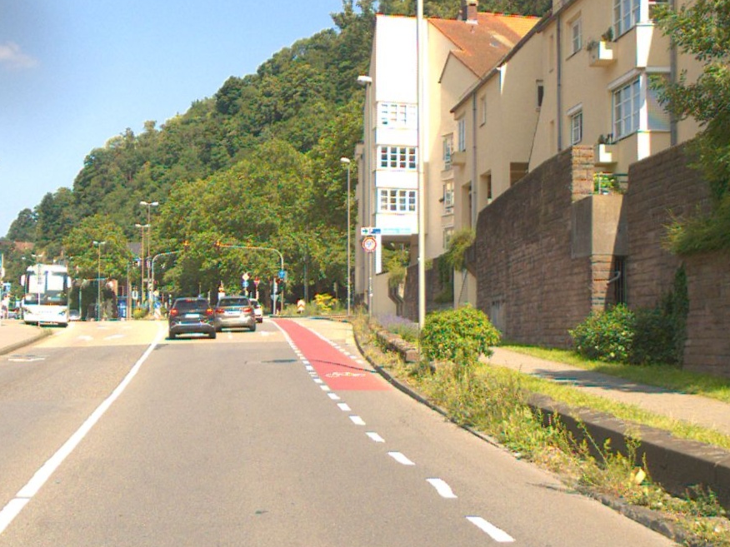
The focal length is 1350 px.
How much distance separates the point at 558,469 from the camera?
41.9ft

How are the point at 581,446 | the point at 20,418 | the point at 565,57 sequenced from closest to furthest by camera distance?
1. the point at 581,446
2. the point at 20,418
3. the point at 565,57

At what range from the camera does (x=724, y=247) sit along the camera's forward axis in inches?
821

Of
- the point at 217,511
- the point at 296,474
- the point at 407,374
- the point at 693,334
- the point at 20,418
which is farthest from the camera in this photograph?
the point at 407,374

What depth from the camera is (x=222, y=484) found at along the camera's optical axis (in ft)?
36.8

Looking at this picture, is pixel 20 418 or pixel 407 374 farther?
pixel 407 374

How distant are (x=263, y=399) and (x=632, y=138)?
19.0 metres

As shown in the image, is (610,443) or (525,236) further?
(525,236)

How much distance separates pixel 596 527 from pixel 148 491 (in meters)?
3.57

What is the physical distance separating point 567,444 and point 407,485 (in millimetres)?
1402

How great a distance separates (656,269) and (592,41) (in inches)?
595

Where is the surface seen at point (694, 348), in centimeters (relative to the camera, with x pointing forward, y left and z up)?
(2236, -530, -116)

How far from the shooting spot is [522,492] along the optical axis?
1130 centimetres

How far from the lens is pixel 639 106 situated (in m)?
36.4

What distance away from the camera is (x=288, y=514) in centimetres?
974

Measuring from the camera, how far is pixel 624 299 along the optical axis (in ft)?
93.3

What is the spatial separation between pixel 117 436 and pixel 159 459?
6.69ft

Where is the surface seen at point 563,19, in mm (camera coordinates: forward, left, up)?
(43440, -6211, 7631)

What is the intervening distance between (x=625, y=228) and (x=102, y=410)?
13.3 meters

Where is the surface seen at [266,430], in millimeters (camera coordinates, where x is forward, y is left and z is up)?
(15936, 1174, -1775)

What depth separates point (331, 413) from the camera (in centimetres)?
1840

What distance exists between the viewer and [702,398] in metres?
17.5

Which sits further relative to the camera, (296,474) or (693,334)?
(693,334)
